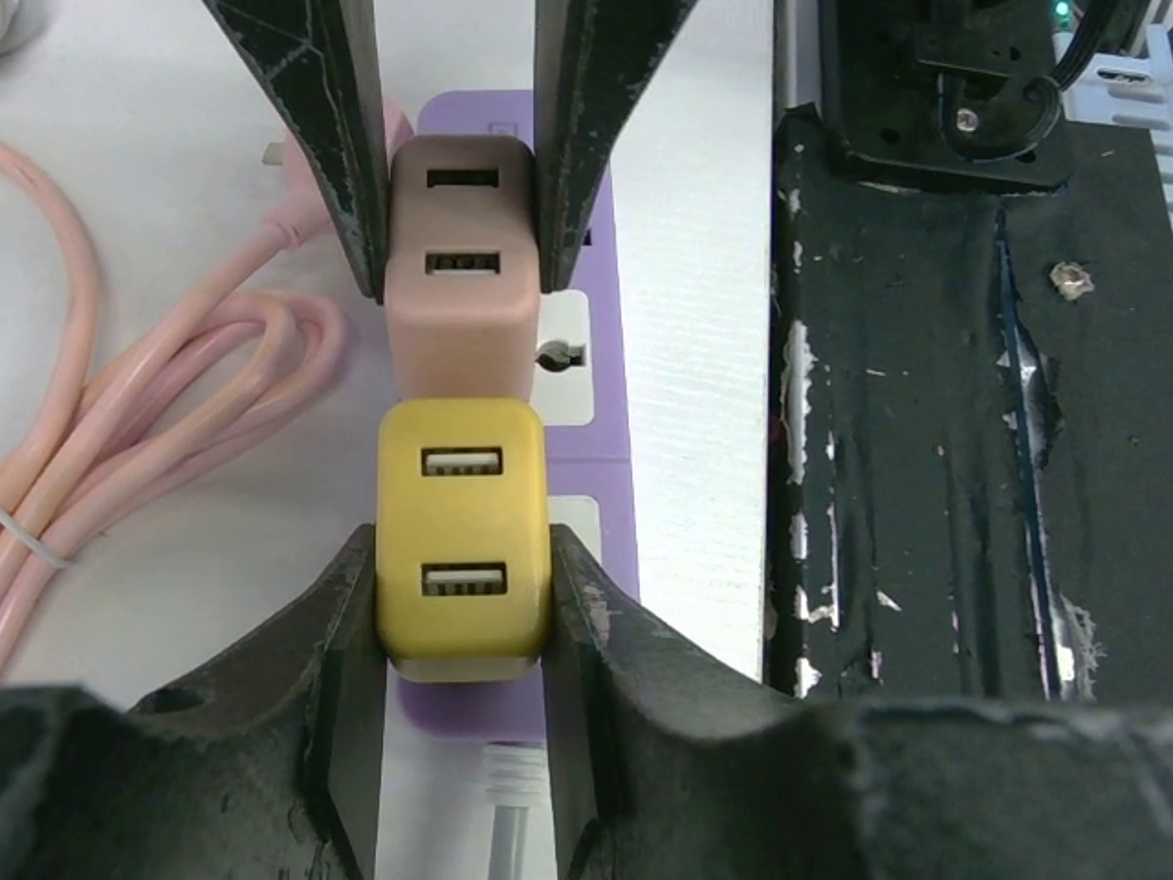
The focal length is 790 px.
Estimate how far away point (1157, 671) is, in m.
0.184
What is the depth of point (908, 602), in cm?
19.1
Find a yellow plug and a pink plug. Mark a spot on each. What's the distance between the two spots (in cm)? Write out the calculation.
Yellow plug: pixel (464, 558), depth ≈ 11.3 cm
Pink plug: pixel (303, 219), depth ≈ 19.5 cm
Gap across the image ≈ 8.3 cm
Depth gap = 19.5 - 11.3 = 8.2 cm
Total distance = √(gap across the image² + depth gap²) = √(8.3² + 8.2²) = 11.7 cm
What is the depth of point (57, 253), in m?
0.218
